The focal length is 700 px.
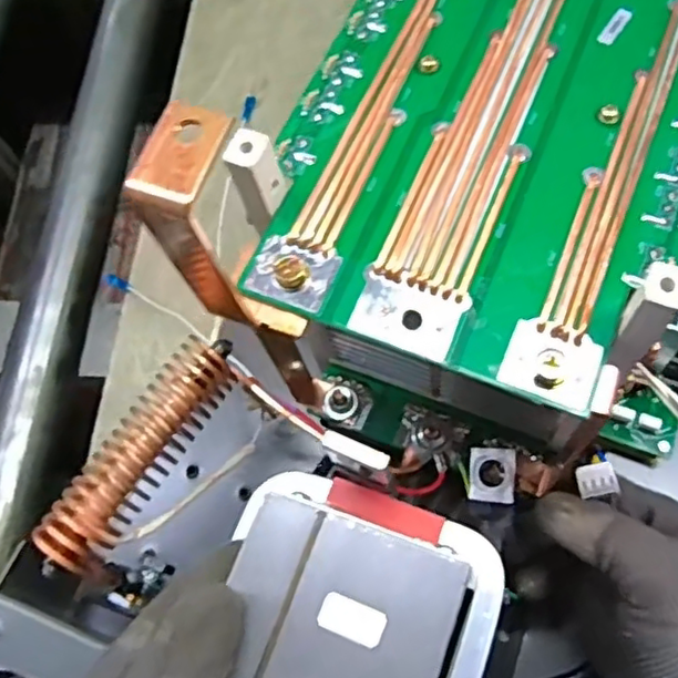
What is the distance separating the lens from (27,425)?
51.8 centimetres

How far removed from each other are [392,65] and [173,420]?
19.0 centimetres

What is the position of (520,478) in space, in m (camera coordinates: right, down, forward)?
(0.085, 0.063, 0.316)

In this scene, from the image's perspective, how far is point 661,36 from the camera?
23.6 cm

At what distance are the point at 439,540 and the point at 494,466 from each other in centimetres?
7.9

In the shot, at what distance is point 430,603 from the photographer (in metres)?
0.22

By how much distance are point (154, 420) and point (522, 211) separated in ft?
0.66

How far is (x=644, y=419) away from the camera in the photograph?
1.279 ft

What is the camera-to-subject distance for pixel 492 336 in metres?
0.20

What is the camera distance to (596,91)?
0.23 meters

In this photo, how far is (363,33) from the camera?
0.26m

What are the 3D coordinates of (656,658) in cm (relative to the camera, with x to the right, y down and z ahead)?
(12.9, 12.8, 27.2)

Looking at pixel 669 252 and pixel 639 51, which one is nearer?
pixel 669 252

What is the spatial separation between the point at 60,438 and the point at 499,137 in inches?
16.37

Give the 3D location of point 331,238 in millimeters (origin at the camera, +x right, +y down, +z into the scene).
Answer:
(-1, -32, 224)

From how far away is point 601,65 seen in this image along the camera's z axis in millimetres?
236

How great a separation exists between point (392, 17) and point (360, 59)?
0.02m

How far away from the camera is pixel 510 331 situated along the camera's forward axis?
0.669 feet
